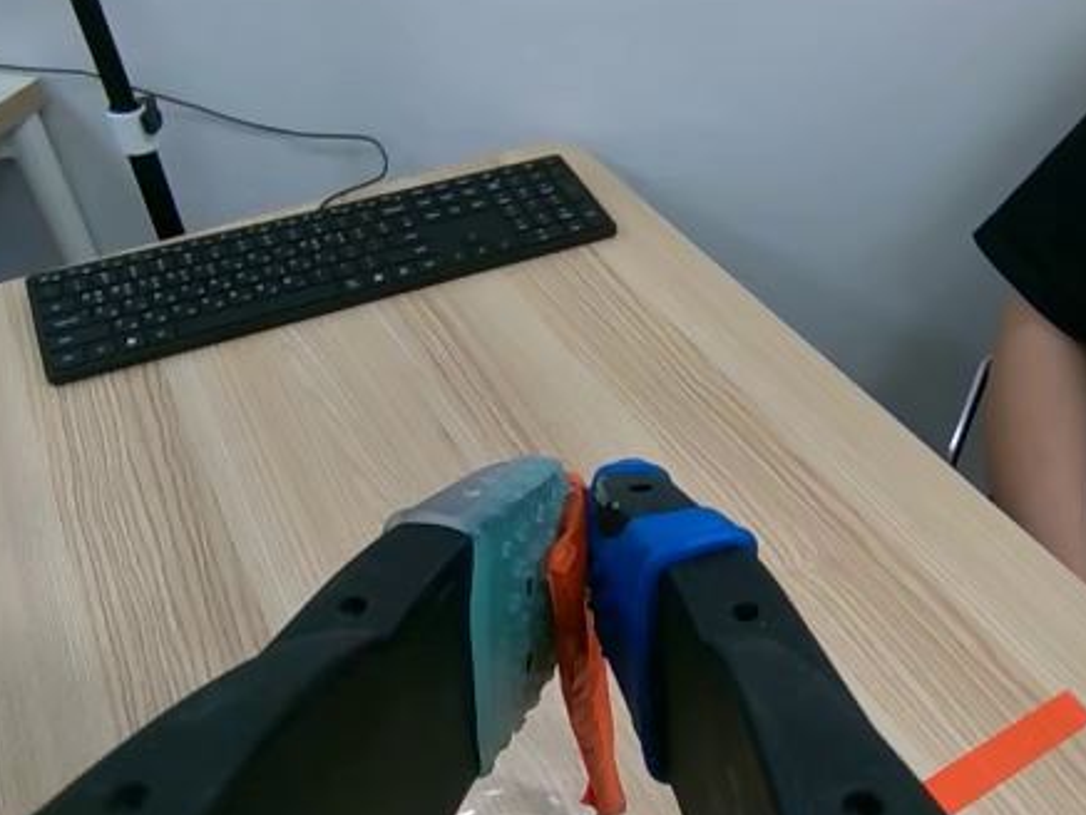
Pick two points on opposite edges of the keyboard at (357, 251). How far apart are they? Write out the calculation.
True size ≈ 41.8 cm
Edges: (37, 332), (589, 194)
Size in pixels = √((589 − 37)² + (332 − 194)²) = 569 px
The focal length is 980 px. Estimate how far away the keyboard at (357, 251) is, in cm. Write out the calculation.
Distance = focal length × true size ÷ size in pixels = 980 × 41.8 ÷ 569 = 72.0 cm
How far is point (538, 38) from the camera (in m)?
0.837
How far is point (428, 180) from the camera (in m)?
0.819
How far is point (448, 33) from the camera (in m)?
0.846
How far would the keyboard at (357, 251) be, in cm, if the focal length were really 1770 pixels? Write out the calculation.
Distance = focal length × true size ÷ size in pixels = 1770 × 41.8 ÷ 569 = 130.0 cm
